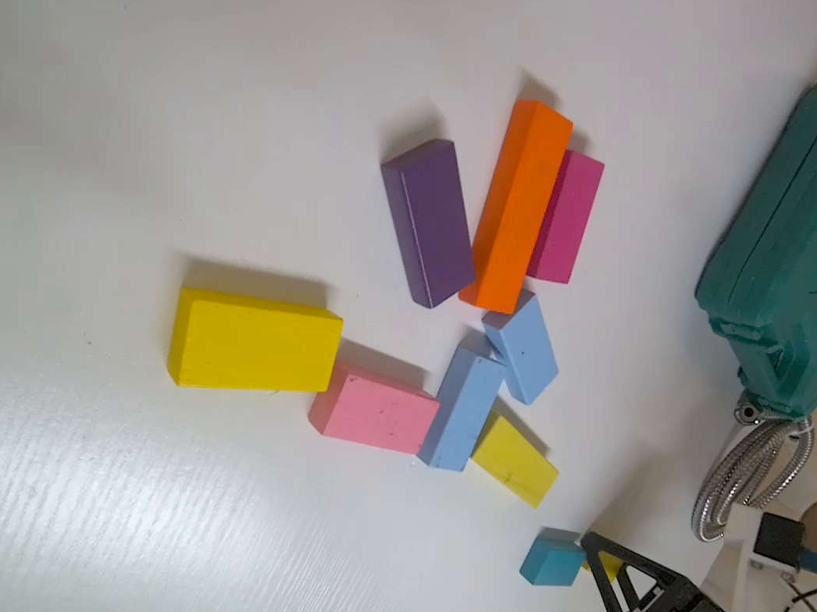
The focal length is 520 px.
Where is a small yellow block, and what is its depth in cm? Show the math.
Pixel: (249, 343)
Endpoints: (173, 335), (334, 360)
Size in the image = sqrt((334 - 173)^2 + (360 - 335)^2) = 163 px
Actual size: about 6.0 cm
Depth = focal length * actual size / size in the image = 520 * 6.0 / 163 = 19.1 cm
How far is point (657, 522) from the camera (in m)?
0.517
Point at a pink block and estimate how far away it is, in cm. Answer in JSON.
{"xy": [567, 216], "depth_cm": 26.3}
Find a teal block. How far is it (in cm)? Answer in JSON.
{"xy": [551, 564], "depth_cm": 38.3}
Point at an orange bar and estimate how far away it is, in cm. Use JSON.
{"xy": [536, 141], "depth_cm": 23.5}
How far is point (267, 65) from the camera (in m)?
0.173
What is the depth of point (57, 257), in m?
0.157
